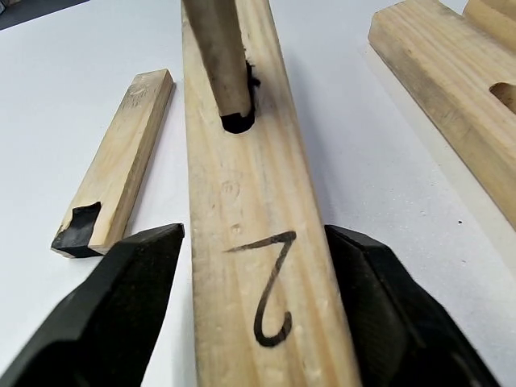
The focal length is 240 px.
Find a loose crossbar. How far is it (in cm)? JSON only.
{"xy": [122, 181], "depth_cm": 12.7}
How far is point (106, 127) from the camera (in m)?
0.163
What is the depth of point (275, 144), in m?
0.083
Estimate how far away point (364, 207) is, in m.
0.110
